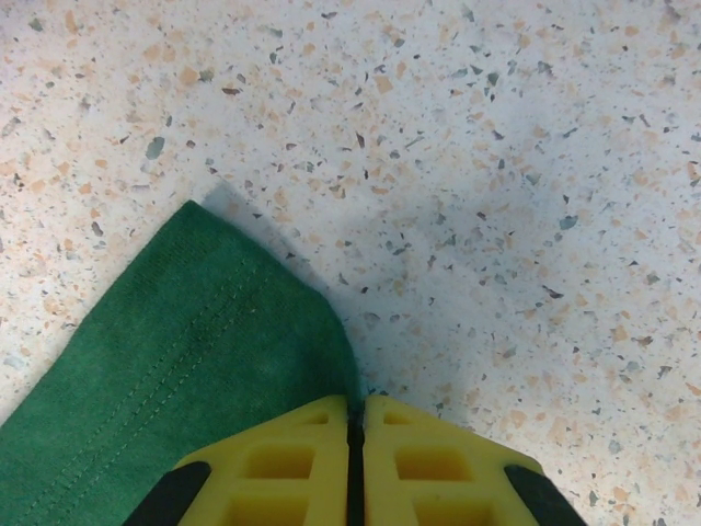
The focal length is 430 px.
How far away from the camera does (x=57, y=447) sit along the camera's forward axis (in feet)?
0.31

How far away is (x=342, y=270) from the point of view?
9.6 centimetres

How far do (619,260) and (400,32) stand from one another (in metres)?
0.07

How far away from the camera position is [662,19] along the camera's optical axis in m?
0.10

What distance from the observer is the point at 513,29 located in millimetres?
97

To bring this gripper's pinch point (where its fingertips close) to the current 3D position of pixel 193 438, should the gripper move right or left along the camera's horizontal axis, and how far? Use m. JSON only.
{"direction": "left", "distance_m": 0.036}

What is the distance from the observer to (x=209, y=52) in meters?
0.10

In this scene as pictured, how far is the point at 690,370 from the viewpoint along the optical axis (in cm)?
9.8

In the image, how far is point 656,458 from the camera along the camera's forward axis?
0.10 metres

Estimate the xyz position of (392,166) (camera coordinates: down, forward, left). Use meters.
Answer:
(-0.022, 0.097, -0.010)

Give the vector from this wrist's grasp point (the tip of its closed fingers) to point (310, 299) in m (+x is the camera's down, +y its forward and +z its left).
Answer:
(-0.026, 0.002, 0.010)

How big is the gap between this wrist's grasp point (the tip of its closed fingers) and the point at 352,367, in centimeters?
1.1

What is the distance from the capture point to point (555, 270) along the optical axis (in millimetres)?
97

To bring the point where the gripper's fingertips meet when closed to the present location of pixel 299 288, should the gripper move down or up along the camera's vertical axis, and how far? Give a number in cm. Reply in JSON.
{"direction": "up", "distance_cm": 2.8}

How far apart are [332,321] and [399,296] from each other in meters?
0.02

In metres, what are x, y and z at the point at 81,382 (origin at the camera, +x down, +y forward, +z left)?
(0.027, 0.094, 0.060)

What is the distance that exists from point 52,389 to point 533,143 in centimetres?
12.2

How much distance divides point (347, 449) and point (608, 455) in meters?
0.07

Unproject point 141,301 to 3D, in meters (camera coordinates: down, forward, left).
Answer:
(0.009, 0.094, 0.046)

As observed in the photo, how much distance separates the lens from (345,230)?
3.80 inches

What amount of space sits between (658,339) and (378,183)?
0.243 feet

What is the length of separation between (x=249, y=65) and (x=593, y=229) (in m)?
0.09
